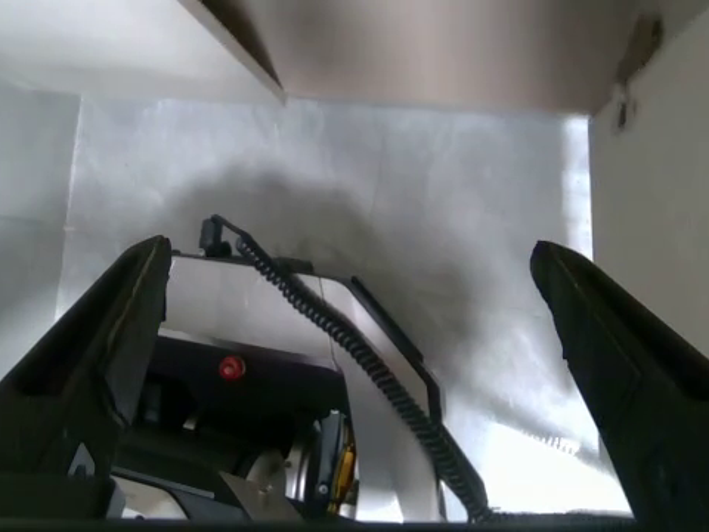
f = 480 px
Question: Can you tell if pixel (55, 118) is closer to the camera than pixel (285, 277)? Yes or no?
Answer: no

Question: Give me the range from the camera to pixel (443, 124). [mm] Leave out the unit.
Answer: 738

Question: What's the distance from my viewpoint to pixel (356, 217)? [mm] Leave out the unit.
Answer: 760

Question: Pixel (77, 178) is how far from the camera? [mm] Leave out the unit.
Answer: 843

Question: How far from pixel (55, 118) is pixel (77, 178)? [mm] Leave out the unit.
Answer: 108

Question: In this photo, does pixel (333, 169) lie less than 1000 millimeters from the point the shot was taken from? Yes or no?
Answer: yes

Question: what is distance of pixel (322, 123) to the camera
[mm] Leave out the unit.
Answer: 766

Question: distance from pixel (443, 124) to pixel (285, 277)? [mm] Leave out the unit.
Answer: 373

